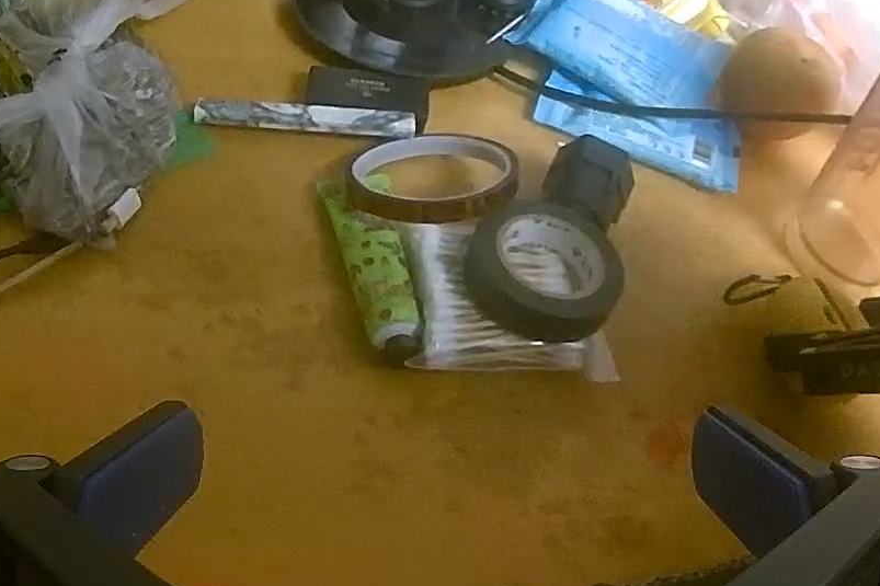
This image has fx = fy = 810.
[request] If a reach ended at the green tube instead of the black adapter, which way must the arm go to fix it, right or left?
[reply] right
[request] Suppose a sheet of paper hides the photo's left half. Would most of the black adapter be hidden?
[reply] no
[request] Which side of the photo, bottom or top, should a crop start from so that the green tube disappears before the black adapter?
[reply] bottom
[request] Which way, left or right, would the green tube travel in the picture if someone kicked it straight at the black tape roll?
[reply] right
